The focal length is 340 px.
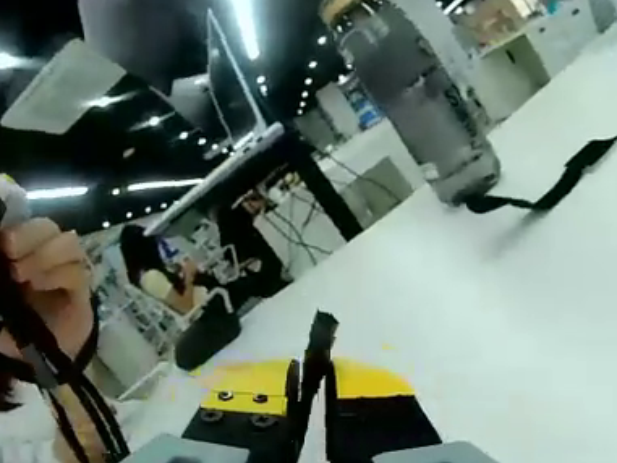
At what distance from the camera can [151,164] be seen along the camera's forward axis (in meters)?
5.510

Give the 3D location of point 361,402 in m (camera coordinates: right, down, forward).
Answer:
(0.013, 0.045, 0.081)

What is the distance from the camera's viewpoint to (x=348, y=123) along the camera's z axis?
517.4 cm

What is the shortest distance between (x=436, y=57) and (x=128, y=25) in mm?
762

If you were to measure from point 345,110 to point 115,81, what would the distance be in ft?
11.650

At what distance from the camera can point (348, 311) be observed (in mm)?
266

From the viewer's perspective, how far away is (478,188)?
0.913ft

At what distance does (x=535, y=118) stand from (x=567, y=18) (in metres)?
2.412

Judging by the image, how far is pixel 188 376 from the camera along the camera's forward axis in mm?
350

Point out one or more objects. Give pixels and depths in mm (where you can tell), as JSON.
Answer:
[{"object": "grey bottle", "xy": [415, 97], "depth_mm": 267}, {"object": "white desk", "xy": [596, 340], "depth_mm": 90}, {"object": "thin black Velcro strap", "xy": [318, 340]}]

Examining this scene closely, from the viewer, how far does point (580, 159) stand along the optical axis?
190 millimetres

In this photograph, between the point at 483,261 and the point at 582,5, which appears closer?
the point at 483,261

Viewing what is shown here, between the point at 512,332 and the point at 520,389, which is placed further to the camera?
the point at 512,332

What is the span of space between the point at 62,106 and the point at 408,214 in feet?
10.398

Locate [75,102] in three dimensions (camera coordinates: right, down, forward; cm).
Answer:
(-212.8, -109.1, 240.2)

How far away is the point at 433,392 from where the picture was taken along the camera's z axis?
13.5cm

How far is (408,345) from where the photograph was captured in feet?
0.585

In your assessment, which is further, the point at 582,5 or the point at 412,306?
the point at 582,5
